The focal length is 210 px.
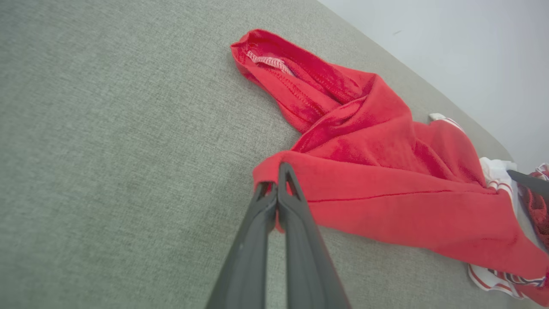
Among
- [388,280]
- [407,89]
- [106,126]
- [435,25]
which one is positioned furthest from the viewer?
[435,25]

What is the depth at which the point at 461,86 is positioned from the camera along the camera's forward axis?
1.873 ft

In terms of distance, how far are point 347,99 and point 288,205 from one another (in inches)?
5.85

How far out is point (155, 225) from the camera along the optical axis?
0.117 m

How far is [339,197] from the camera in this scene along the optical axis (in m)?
0.142

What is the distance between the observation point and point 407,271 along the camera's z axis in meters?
0.179

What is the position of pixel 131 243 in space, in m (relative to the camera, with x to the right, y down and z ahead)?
(-0.079, 0.043, 0.111)

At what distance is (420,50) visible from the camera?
52.1 centimetres

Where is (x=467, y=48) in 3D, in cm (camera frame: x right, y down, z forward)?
(48.2, -28.9, 49.4)

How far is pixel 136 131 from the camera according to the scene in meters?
0.125

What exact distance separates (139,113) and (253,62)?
9.4 cm

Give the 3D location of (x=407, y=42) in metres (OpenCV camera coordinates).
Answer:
(0.336, -0.309, 0.512)

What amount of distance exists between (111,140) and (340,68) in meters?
0.196

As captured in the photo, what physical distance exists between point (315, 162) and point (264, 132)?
2.01 inches

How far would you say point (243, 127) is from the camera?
0.507 ft

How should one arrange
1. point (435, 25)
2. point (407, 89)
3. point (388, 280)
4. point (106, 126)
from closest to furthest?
point (106, 126) → point (388, 280) → point (407, 89) → point (435, 25)

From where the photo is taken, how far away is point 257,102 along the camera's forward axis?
0.167 meters

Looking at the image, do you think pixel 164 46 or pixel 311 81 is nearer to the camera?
pixel 164 46

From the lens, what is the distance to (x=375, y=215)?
152 millimetres

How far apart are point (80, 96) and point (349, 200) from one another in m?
0.182

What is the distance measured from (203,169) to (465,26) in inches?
26.51

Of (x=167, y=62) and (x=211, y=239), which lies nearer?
(x=211, y=239)

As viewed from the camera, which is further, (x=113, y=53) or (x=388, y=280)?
(x=388, y=280)
